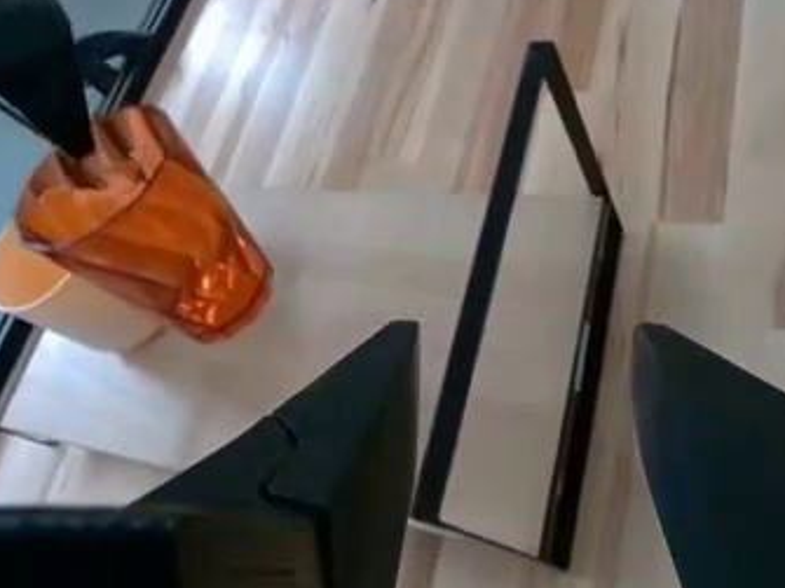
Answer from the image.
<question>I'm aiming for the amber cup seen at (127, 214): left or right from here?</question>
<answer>left</answer>
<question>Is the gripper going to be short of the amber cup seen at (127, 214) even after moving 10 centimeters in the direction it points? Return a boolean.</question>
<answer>true</answer>
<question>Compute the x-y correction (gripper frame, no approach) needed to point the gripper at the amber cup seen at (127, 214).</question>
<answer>16.6 centimeters to the left, 5.6 centimeters down</answer>
